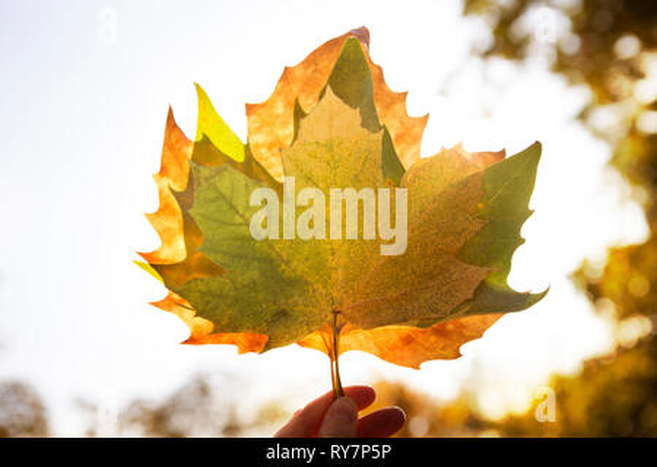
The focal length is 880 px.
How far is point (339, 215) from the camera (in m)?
0.43
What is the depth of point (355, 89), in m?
0.45
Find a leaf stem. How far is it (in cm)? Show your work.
Location: (336, 356)
Edges: (335, 311), (336, 397)
Span in pixels = √((336 - 335)² + (397 - 311)²) = 86 px
True span ≈ 4.4 cm
Depth = focal length × true span / span in pixels = 880 × 4.4 / 86 = 45.0 cm
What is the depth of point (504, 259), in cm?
45.9
